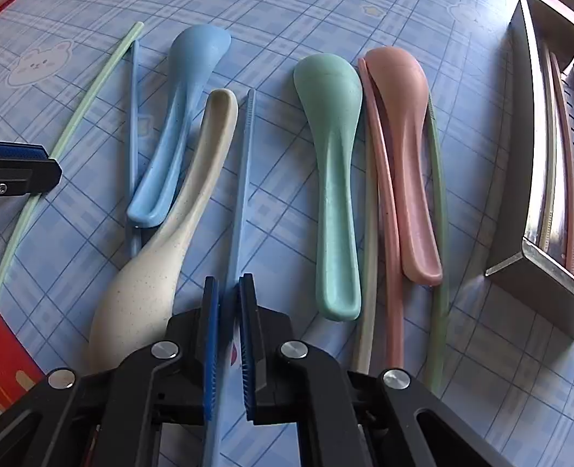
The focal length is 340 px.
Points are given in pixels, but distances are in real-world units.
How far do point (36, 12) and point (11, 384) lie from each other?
13.66 inches

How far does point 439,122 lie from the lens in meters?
0.168

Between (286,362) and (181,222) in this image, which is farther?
(181,222)

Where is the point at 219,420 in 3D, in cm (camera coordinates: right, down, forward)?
(-2.3, 7.3, 11.3)

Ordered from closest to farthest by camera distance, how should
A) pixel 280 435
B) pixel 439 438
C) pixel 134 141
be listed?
1. pixel 439 438
2. pixel 280 435
3. pixel 134 141

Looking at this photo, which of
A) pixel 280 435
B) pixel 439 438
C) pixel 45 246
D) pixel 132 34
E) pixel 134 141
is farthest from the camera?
pixel 132 34

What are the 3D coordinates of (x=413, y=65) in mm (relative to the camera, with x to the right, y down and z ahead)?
(73, -88, 157)

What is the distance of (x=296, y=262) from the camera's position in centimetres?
13.7

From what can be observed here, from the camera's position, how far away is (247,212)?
14.4 centimetres

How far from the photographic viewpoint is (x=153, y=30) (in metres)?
0.191

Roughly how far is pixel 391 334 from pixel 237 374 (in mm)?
61

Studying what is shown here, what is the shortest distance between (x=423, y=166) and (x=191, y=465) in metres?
0.168

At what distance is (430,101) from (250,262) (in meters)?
0.133

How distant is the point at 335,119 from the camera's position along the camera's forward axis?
14.6 cm

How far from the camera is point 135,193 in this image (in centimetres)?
13.3

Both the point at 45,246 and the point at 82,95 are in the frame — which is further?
the point at 82,95

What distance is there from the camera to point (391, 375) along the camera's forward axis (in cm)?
7.5

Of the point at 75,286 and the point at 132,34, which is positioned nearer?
the point at 75,286

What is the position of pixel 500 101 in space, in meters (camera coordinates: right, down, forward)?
(0.149, -0.081, 0.178)

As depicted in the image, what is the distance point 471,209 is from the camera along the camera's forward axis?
14.9cm

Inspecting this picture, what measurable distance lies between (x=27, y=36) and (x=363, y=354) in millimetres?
356

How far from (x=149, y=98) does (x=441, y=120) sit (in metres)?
0.169

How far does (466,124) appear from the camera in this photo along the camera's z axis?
0.552ft
